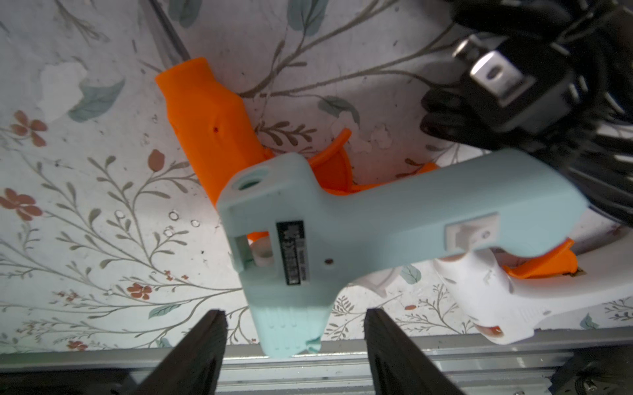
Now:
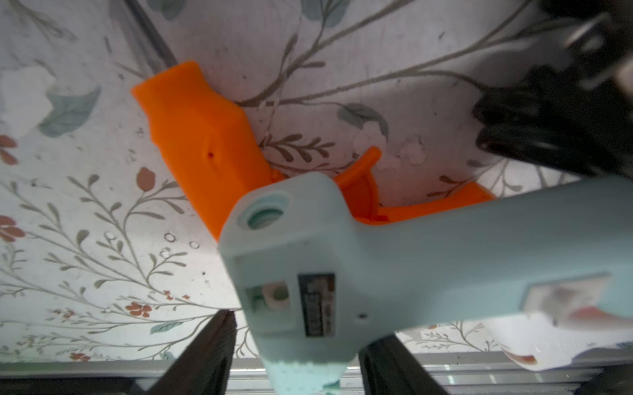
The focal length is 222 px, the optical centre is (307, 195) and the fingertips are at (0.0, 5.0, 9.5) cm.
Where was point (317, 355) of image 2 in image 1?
[297, 301]
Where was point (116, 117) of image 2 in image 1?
[135, 105]
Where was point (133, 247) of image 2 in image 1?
[139, 225]
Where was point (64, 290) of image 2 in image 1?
[70, 271]
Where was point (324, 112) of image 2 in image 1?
[307, 103]
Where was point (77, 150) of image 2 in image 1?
[99, 134]
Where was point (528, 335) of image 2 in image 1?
[490, 303]
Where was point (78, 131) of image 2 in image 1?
[102, 117]
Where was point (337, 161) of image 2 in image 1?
[319, 145]
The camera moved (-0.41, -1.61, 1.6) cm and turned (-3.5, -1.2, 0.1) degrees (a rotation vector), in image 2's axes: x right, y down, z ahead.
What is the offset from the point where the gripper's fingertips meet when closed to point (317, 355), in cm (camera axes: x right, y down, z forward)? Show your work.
Match in image 1: (297, 301)
Lens distortion: small
Without the rotation = (297, 301) rotated by (3.5, 1.2, -0.1) degrees = (302, 285)
Shift in y = 285 − 355 = -70 px
Pixels from centre = 285 − 195 = 90 px
Depth = (focal length × move down − pixels from centre × move ahead) ÷ shift = (222 × (-1.61) − 90 × 1.6) ÷ (-70) = (-357.42 − 144) ÷ (-70) = -501.42 ÷ (-70) = 7.2 cm
Right of the camera ≈ 0.4 cm
Down from the camera ≈ 4.8 cm
From the fingertips = (right, down, depth) − fingertips = (0.4, 4.8, 7.2) − (0.0, 5.0, 9.5) = (0.4, -0.2, -2.3) cm
Between the fingers? maybe
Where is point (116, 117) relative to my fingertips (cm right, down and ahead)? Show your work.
Match in image 1: (135, 105)
Lens distortion: small, but non-square pixels can throw off triangulation
Depth by eye ≈ 8.0 cm
Right of the camera = (x − centre x) × depth ÷ focal length = (116 − 307) × 8.0 ÷ 222 = -6.9 cm
Down from the camera = (y − centre y) × depth ÷ focal length = (117 − 195) × 8.0 ÷ 222 = -2.8 cm
From the fingertips = (right, down, depth) − fingertips = (-6.9, -2.8, 8.0) − (0.0, 5.0, 9.5) = (-6.9, -7.8, -1.5) cm
Between the fingers? no
